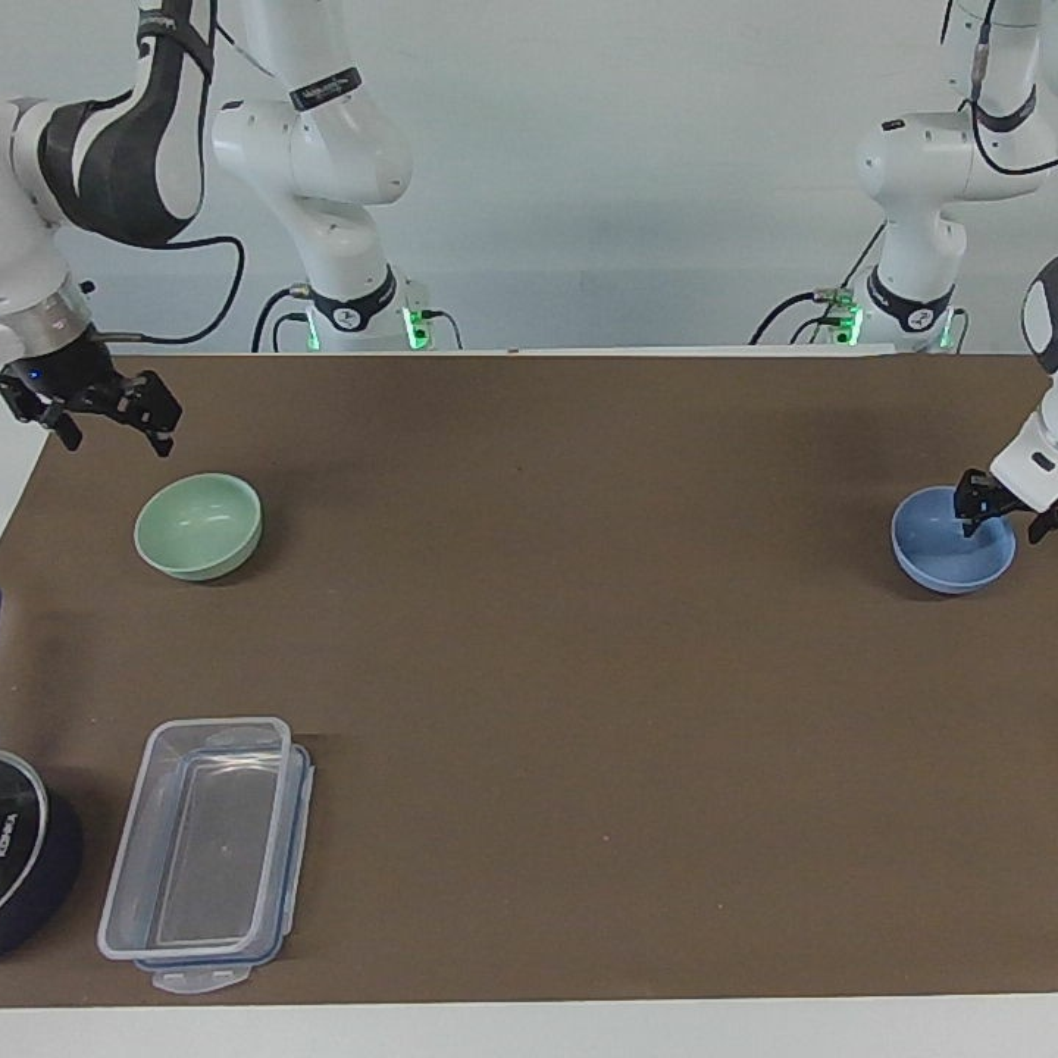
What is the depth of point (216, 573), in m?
0.999
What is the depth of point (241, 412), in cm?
117.1
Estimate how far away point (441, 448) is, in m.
1.145
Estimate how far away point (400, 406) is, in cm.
118.6
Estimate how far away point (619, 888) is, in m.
0.841
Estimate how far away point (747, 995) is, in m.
0.786
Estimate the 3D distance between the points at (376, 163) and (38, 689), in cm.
70.0
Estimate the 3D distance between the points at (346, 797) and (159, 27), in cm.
68.6
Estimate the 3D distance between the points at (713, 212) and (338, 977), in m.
1.492
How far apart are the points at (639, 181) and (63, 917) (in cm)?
147.3
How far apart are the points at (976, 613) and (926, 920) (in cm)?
34.6
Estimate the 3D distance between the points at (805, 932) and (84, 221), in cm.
85.6
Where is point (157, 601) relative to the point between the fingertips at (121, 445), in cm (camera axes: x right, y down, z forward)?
-1.8, 16.4, 10.3
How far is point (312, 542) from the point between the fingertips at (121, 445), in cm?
22.8
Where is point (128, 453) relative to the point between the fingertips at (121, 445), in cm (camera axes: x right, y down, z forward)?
-11.9, -1.2, 22.6
